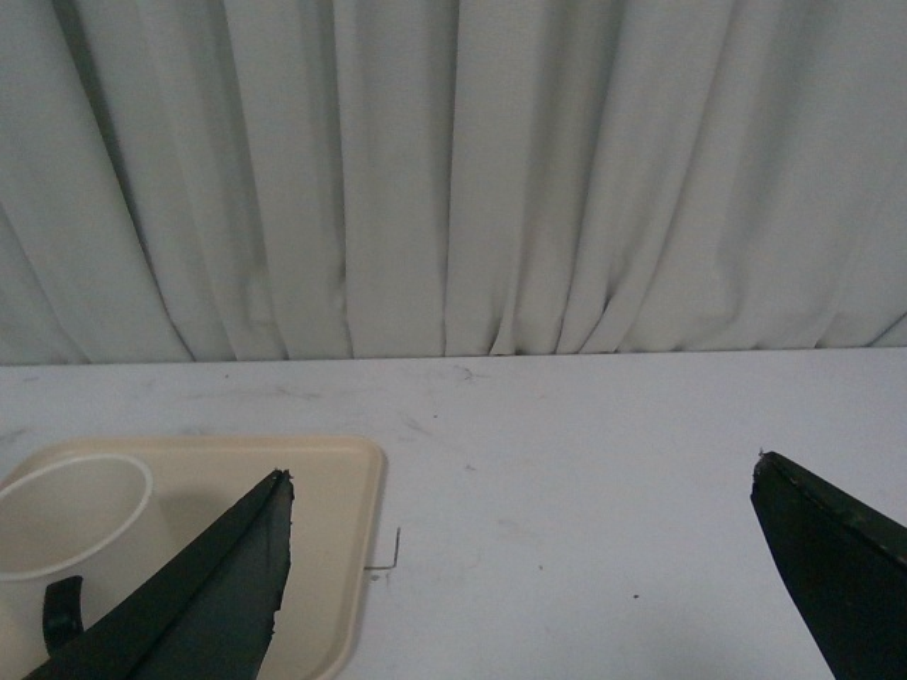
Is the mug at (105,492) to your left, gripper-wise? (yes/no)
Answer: yes
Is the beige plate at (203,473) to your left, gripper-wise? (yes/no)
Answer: yes
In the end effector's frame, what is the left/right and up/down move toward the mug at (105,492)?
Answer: 23.8 centimeters left, 19.8 centimeters down
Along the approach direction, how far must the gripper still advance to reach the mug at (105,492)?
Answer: 19.4 centimeters
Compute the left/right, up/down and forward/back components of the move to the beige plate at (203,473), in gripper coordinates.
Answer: 22.4 centimeters left, 26.5 centimeters down, 28.5 centimeters forward
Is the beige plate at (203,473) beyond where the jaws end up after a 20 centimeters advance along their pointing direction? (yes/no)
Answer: yes
